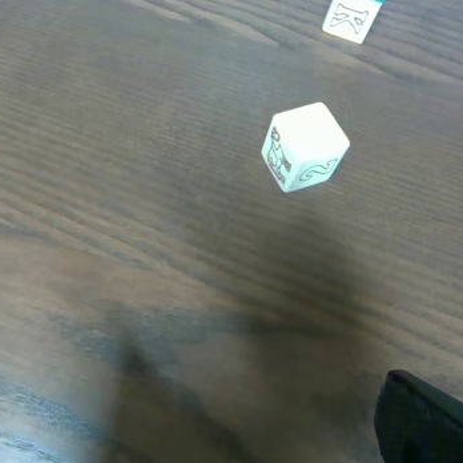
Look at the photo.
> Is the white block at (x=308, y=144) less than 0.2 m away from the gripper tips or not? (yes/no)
yes
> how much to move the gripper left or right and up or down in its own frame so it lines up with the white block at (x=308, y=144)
right by 0.064 m, up by 0.022 m
